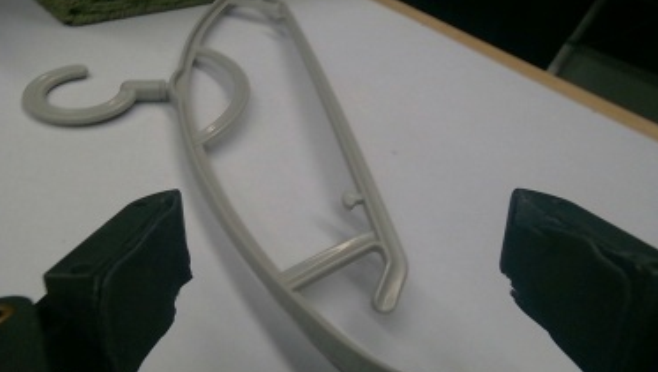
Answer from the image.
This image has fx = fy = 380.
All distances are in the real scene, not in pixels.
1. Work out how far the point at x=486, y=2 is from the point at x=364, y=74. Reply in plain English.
Estimated: 1488 millimeters.
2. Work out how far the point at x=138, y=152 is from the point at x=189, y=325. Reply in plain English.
Estimated: 108 millimeters.
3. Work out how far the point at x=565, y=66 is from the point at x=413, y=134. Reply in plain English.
Estimated: 1490 millimeters.
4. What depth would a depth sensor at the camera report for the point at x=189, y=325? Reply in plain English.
Looks like 149 millimeters.
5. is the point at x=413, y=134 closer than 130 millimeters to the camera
No.
